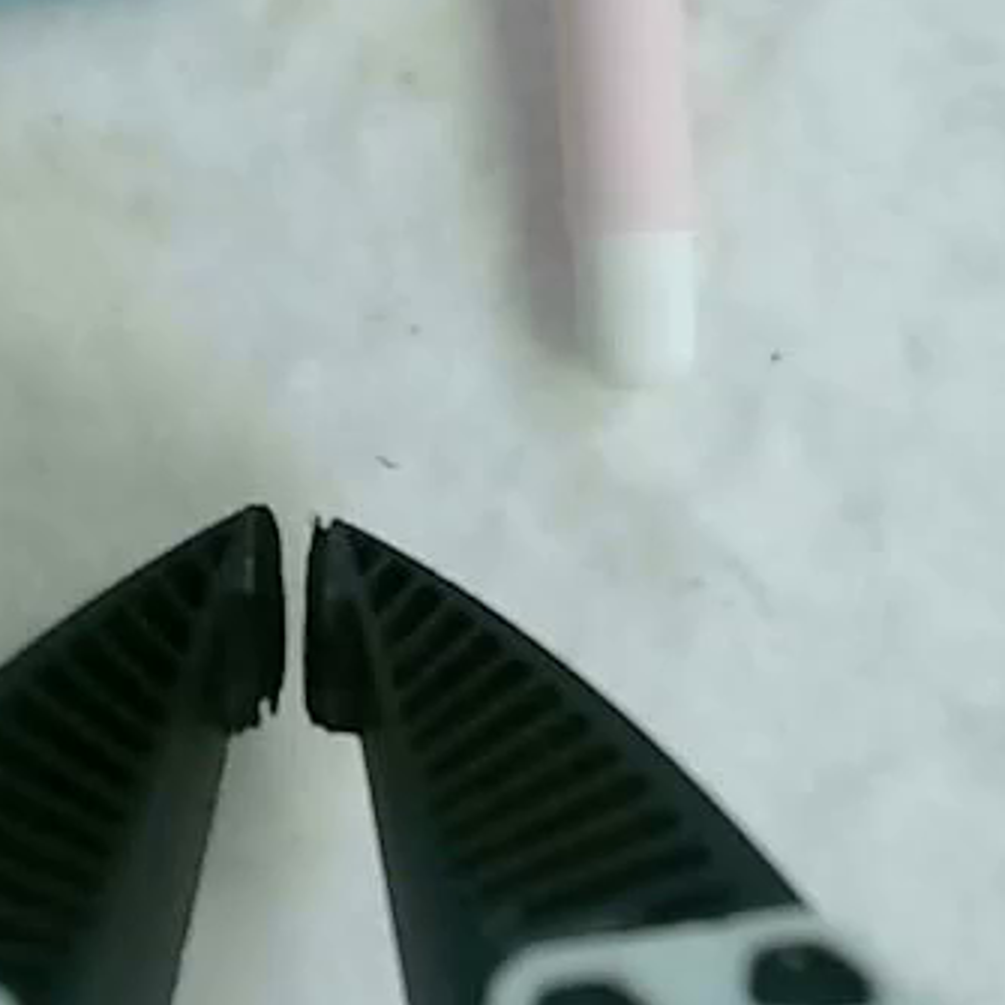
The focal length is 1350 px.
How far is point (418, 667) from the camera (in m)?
0.12
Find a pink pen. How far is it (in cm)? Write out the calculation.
Position in the image: (625, 79)
Edge pixels: (559, 38), (681, 31)
Size in pixels = sqrt((681 - 559)^2 + (38 - 31)^2) = 122 px
True size ≈ 1.5 cm
Depth = focal length * true size / size in pixels = 1350 * 1.5 / 122 = 16.6 cm
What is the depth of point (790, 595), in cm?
17.7
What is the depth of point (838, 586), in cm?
17.8
